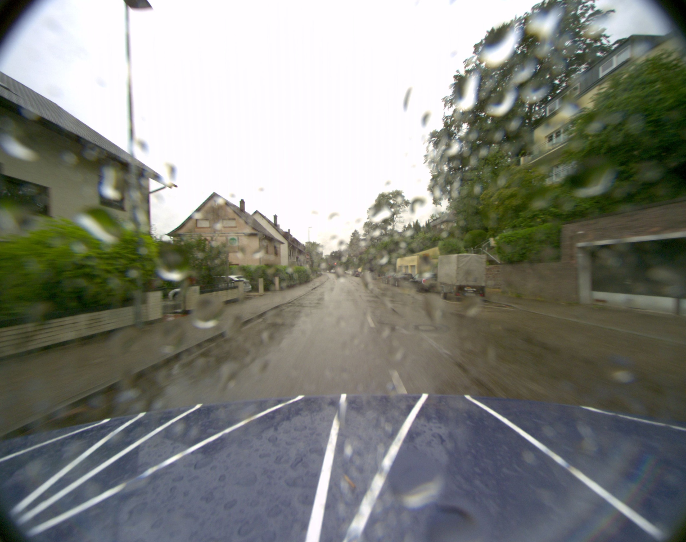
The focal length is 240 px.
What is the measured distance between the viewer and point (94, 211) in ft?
33.5

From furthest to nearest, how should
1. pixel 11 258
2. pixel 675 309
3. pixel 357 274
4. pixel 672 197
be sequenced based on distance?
pixel 357 274 > pixel 672 197 > pixel 675 309 > pixel 11 258

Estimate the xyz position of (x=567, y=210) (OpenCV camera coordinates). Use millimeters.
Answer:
(12260, -3451, 13215)

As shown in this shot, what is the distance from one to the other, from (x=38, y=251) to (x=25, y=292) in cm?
104

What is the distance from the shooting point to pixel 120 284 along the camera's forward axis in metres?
5.99

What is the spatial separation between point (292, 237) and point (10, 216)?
145 ft

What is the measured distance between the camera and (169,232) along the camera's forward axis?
2783 centimetres

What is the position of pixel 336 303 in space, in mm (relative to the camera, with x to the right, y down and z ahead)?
(-412, 1549, 12420)

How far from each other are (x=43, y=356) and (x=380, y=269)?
53.3 metres

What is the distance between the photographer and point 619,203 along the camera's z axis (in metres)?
13.3

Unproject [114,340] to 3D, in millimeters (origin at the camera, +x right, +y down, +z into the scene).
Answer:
(-5669, 1652, 5932)

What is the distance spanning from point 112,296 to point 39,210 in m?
7.06

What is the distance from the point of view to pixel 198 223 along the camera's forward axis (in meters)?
29.5

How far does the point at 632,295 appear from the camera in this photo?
813 cm

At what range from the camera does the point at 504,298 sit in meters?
13.8

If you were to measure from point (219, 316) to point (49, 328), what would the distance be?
14.8 feet

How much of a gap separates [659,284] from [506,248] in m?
5.99

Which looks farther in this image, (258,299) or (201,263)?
(258,299)

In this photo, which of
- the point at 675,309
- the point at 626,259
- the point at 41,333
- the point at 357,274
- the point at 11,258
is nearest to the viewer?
the point at 41,333

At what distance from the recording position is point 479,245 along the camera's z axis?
2260cm

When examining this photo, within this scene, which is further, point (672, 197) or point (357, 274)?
point (357, 274)

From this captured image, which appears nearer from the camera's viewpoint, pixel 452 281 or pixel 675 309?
pixel 675 309

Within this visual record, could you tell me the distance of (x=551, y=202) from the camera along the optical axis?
44.4 feet
